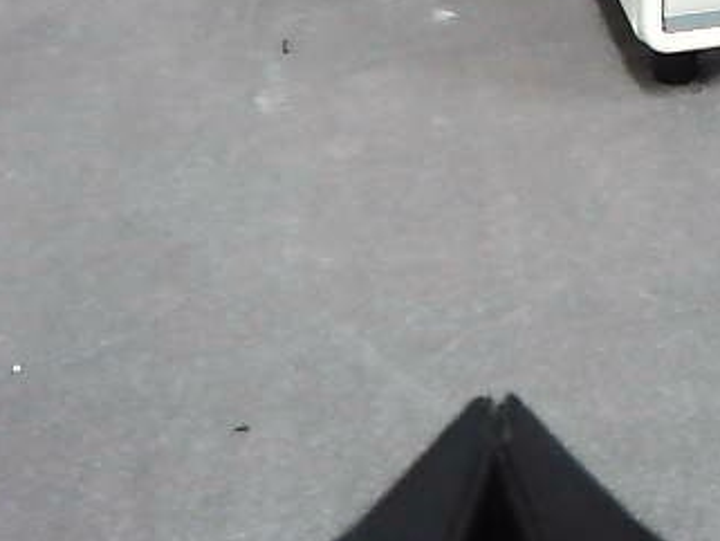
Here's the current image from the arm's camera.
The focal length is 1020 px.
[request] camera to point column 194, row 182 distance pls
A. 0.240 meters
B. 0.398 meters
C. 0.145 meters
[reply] B. 0.398 meters
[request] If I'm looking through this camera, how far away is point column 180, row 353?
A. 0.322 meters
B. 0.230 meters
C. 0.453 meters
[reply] A. 0.322 meters
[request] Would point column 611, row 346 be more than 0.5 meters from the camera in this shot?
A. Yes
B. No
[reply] B. No
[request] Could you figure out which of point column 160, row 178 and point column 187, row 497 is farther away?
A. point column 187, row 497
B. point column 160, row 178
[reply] B. point column 160, row 178
